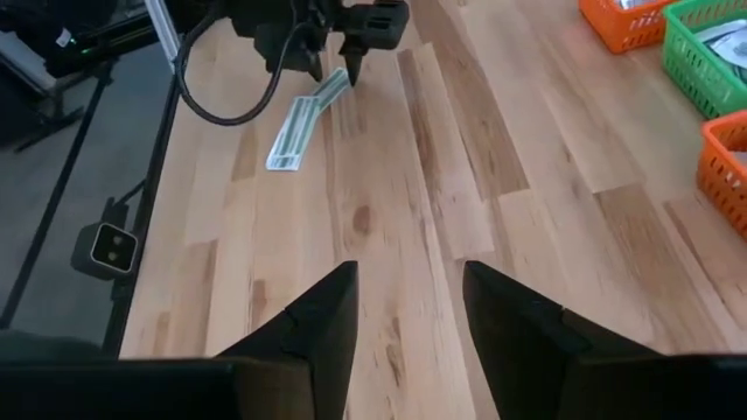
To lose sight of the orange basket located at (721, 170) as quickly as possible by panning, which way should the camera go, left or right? left
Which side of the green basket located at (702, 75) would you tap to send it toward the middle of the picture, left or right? right
